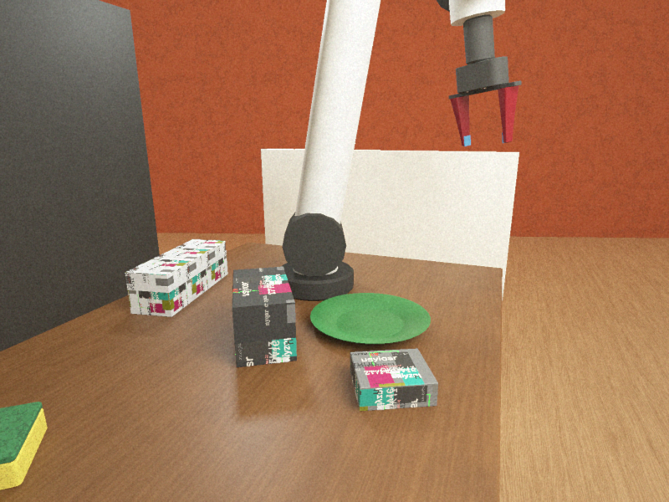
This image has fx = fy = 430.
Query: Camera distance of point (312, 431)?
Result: roughly 39 cm
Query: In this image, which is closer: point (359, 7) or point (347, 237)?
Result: point (359, 7)
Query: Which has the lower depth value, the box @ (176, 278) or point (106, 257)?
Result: the box @ (176, 278)
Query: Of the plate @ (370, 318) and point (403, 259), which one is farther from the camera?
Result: point (403, 259)
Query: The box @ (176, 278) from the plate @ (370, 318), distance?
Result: roughly 30 cm
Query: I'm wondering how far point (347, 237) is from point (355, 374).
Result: roughly 65 cm
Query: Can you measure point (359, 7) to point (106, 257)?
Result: roughly 81 cm
